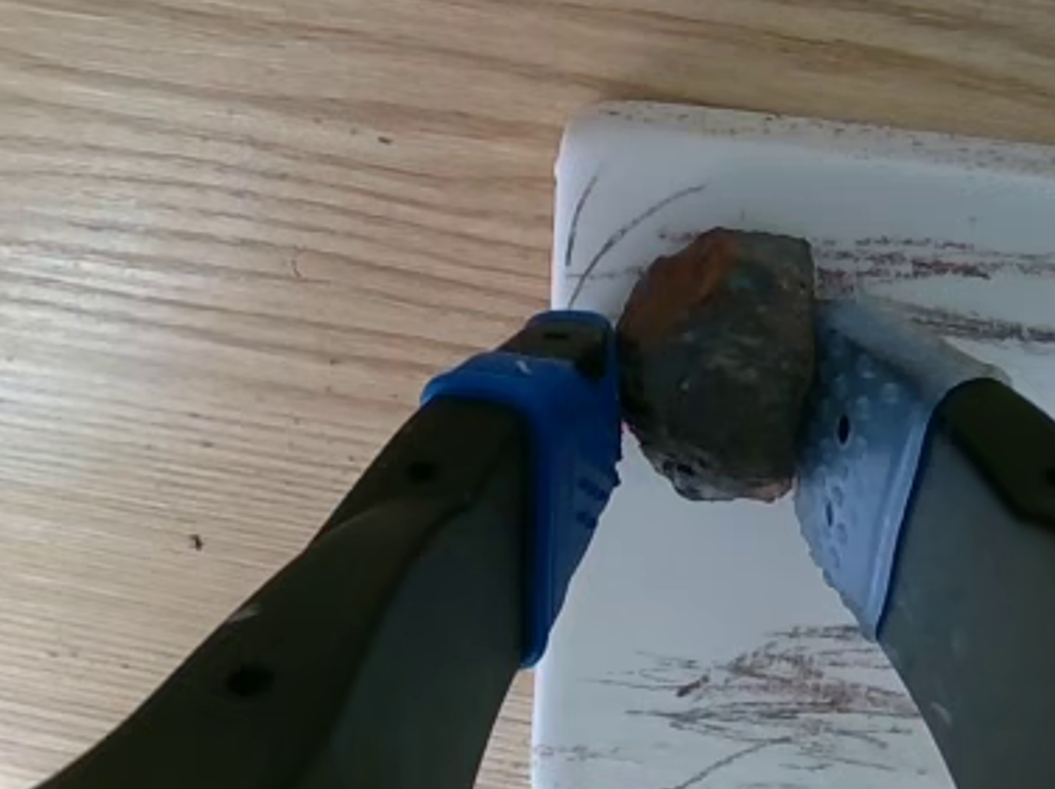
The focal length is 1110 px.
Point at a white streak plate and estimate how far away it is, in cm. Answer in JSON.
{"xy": [846, 756], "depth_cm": 14.3}
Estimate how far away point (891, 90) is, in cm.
11.6
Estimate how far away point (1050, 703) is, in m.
0.10
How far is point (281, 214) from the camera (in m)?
0.14
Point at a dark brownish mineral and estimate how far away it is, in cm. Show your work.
Position in the image: (720, 362)
Opposite edges: (619, 365), (815, 365)
Size in pixels = 815 - 619 = 196 px
Actual size ≈ 2.3 cm
Distance from the camera = focal length × actual size / size in pixels = 1110 × 2.3 / 196 = 13.0 cm
